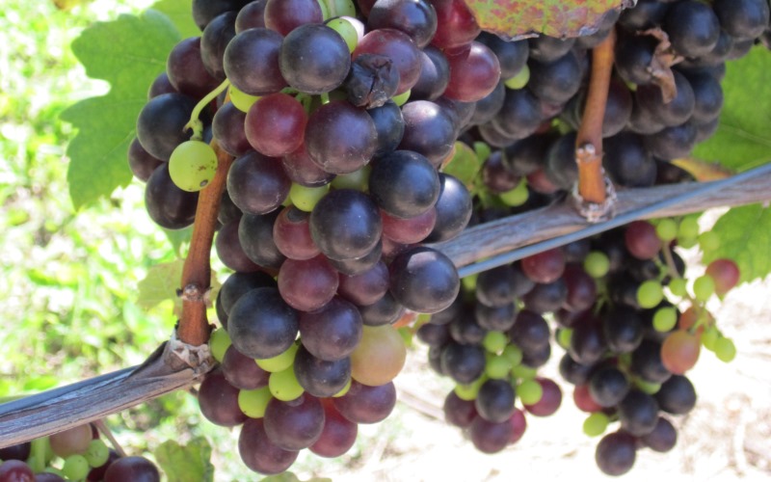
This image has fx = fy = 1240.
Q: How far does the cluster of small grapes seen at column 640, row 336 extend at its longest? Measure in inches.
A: Somewhere around 3.9 in.
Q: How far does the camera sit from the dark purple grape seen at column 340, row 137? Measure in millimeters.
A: 266 mm.
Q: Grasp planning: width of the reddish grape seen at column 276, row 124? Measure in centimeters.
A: About 1.4 cm.
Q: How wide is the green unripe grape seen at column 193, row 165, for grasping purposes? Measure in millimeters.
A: Roughly 13 mm.
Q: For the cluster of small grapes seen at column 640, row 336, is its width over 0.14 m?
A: nope
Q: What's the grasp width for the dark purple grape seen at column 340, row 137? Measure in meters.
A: I'd put it at 0.016 m.
